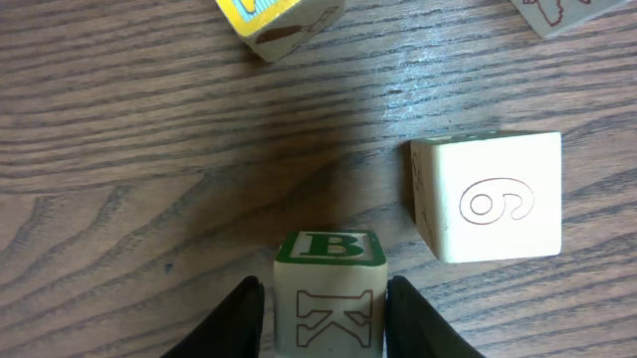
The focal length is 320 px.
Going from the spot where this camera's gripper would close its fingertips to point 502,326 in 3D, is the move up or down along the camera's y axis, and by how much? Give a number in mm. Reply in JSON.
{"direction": "down", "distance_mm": 18}

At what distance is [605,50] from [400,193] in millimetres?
75

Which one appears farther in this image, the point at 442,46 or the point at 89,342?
the point at 89,342

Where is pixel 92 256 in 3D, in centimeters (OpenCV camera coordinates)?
(-8.5, 2.8, 11.9)

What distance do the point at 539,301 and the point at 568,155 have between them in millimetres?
51

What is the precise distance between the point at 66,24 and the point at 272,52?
0.07 m

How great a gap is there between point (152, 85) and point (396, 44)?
0.08 metres

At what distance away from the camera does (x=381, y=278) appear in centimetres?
8.2

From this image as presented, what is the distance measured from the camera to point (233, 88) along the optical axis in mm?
107

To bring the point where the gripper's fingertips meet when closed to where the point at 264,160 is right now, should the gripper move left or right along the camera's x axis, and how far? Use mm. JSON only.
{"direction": "left", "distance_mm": 18}

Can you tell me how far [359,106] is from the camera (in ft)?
0.34

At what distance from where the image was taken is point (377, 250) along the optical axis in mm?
93

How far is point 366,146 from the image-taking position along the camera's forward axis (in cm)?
10.7

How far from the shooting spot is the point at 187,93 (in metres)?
0.11

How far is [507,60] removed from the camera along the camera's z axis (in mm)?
100

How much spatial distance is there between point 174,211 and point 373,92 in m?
0.08

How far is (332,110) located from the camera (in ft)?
0.35

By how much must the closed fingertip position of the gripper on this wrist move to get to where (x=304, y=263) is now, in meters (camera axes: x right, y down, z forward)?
(-0.003, -0.012, -0.013)

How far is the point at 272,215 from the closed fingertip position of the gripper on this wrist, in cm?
3.1

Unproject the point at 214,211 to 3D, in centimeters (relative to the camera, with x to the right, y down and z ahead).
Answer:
(-3.7, 1.1, 11.4)

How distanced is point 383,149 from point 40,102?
0.12 metres

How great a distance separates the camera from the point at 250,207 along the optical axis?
0.369 ft

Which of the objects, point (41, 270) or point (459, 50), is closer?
point (459, 50)

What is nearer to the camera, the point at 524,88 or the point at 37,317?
the point at 524,88

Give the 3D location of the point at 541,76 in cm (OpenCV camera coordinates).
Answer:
(6.9, -3.2, 10.0)
